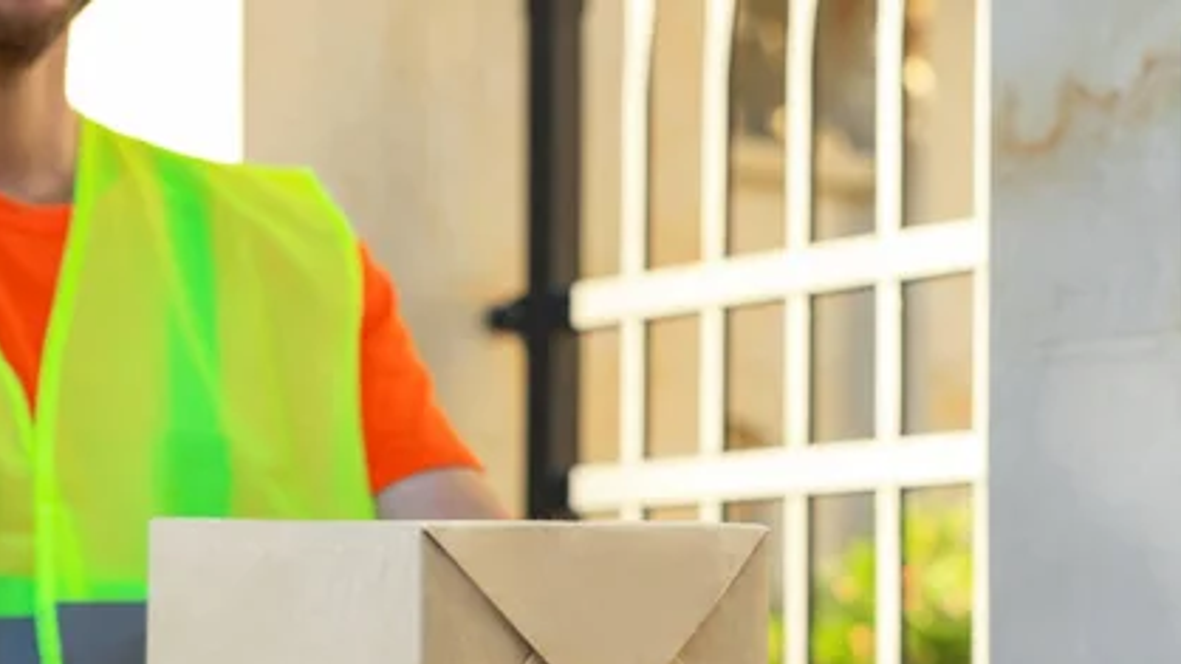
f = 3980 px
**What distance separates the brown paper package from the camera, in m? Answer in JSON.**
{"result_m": 1.50}

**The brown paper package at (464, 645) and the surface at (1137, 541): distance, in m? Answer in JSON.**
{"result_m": 0.67}

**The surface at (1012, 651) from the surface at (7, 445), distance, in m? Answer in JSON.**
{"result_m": 0.58}

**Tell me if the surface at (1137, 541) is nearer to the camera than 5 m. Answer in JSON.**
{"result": true}

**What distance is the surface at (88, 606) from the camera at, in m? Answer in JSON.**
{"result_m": 1.92}

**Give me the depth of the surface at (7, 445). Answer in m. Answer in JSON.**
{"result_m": 1.91}

